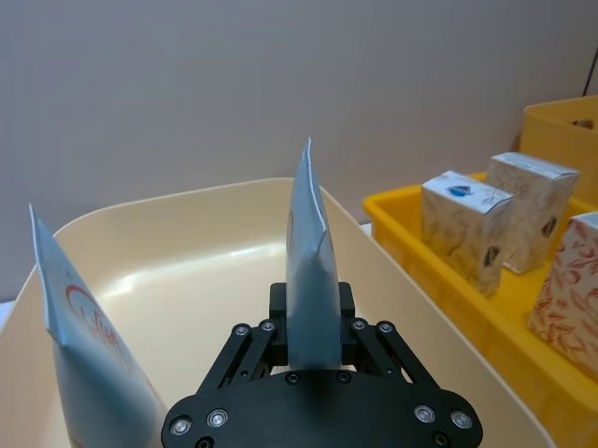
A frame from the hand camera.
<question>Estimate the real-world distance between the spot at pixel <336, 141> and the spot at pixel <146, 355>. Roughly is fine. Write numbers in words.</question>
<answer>two hundred seventy-three millimetres</answer>
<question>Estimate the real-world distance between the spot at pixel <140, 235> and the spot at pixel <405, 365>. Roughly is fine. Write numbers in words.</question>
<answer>three hundred three millimetres</answer>
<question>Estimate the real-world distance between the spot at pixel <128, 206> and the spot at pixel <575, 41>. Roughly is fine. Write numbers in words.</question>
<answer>five hundred thirty millimetres</answer>
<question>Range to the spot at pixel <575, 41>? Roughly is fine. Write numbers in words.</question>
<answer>four hundred twenty-five millimetres</answer>
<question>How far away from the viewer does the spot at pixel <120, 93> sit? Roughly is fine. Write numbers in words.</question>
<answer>three hundred eleven millimetres</answer>
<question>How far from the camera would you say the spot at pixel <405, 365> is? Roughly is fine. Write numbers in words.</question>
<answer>one hundred forty-four millimetres</answer>
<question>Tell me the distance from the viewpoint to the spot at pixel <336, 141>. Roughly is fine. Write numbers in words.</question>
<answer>three hundred ninety-three millimetres</answer>
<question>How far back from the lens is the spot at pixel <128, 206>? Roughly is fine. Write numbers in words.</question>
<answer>three hundred fifty-five millimetres</answer>
